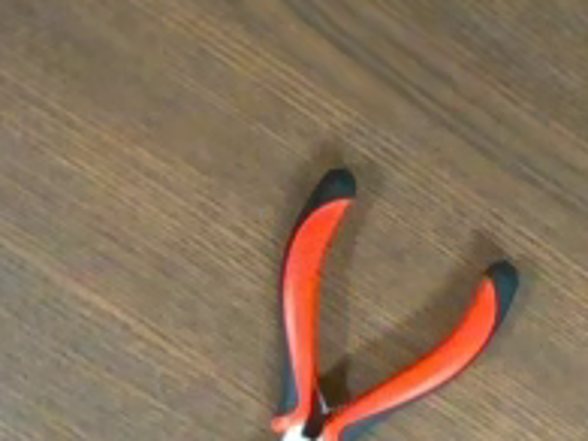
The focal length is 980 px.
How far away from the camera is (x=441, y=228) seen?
0.314 meters

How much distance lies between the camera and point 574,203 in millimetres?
314

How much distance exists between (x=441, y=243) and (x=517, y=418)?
0.062 m

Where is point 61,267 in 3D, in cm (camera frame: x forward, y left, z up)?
(31.4, 6.9, -1.5)

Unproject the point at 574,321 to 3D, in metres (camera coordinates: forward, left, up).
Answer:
(0.312, -0.092, -0.033)

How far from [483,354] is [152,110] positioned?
0.130m

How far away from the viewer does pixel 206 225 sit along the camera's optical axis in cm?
31.5

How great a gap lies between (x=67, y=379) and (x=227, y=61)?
109 mm

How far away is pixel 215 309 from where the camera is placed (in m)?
0.313

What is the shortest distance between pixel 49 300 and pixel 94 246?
0.021 meters

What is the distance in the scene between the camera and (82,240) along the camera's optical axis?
1.032 feet

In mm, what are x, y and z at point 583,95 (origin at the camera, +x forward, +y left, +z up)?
(316, -96, 42)

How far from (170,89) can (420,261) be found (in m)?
0.095

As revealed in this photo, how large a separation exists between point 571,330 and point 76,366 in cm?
15.6

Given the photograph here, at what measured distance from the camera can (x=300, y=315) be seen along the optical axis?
30.2 cm

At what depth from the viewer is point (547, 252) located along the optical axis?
31.3cm

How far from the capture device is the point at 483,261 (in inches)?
12.34

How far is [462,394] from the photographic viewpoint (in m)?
0.311
